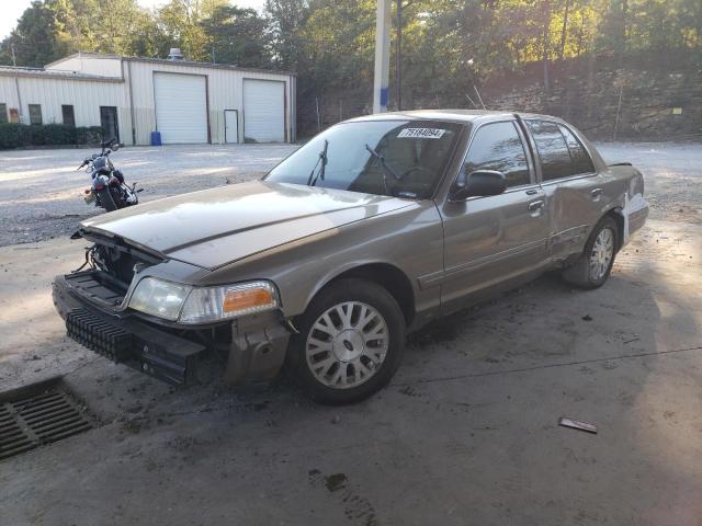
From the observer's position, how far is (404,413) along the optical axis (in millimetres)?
3229

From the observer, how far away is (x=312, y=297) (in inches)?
115

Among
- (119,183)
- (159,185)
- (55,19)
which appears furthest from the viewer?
(55,19)

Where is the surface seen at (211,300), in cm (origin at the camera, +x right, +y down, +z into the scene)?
(-64, 17, 266)

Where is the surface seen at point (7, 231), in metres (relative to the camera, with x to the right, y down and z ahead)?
(-4.50, -0.41, 7.64)

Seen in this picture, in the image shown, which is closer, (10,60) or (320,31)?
(320,31)

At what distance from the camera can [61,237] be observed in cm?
726

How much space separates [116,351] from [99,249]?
0.94 metres

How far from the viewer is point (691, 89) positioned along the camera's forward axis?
26.1m

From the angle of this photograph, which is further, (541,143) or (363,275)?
(541,143)

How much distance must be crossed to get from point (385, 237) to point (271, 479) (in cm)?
138

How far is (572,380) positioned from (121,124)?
3144cm

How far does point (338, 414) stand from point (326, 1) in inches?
1770

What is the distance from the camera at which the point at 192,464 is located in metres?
2.78

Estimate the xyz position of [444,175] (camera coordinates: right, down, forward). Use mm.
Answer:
(591, -549, 3678)

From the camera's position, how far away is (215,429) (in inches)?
121

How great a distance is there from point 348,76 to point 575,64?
1489 centimetres

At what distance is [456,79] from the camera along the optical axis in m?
33.2

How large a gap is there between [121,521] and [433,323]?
8.91 feet

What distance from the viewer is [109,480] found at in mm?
2652

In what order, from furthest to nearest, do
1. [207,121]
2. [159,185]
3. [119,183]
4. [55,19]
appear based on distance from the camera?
[55,19] > [207,121] > [159,185] > [119,183]

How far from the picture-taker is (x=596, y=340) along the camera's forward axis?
425 cm
